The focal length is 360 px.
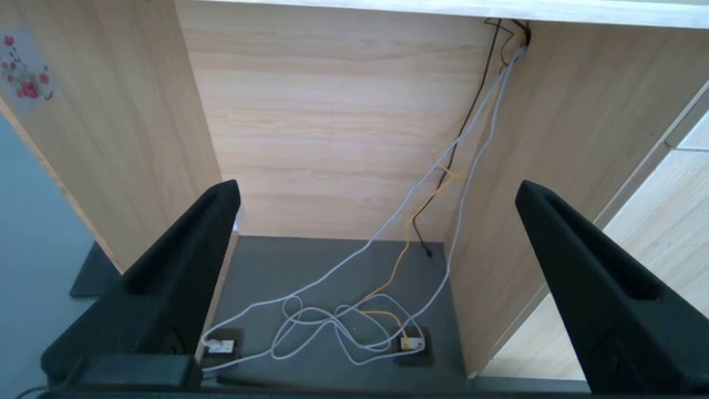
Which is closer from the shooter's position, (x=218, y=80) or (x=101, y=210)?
(x=101, y=210)

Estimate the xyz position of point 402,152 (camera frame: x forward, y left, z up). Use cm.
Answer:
(102.4, -13.3, 16.0)

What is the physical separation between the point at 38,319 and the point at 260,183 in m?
0.73

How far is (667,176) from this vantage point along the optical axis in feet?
1.52

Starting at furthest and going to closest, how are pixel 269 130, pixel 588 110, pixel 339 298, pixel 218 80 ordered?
pixel 339 298, pixel 269 130, pixel 218 80, pixel 588 110

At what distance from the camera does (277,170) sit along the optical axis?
1079mm

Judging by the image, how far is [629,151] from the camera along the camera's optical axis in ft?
1.64

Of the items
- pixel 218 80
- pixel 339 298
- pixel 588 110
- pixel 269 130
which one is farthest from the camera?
pixel 339 298

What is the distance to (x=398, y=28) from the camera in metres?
0.79

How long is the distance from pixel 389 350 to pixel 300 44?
0.83m

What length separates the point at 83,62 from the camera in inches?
20.70

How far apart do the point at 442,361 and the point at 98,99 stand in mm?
998

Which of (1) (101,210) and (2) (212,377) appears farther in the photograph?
(2) (212,377)

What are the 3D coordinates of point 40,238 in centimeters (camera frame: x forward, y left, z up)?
(123.3, 103.0, -8.8)

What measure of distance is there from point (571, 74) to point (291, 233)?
0.93 metres

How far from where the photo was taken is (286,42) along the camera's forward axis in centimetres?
81.5

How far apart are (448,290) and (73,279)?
1157 mm

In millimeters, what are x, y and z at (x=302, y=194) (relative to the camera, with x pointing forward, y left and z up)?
(1147, 157, 50)

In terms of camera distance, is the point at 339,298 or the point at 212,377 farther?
the point at 339,298

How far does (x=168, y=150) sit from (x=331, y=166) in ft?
1.43

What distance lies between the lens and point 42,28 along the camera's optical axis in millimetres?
460

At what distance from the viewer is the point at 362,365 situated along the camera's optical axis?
103.9 centimetres

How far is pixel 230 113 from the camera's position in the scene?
0.94 m
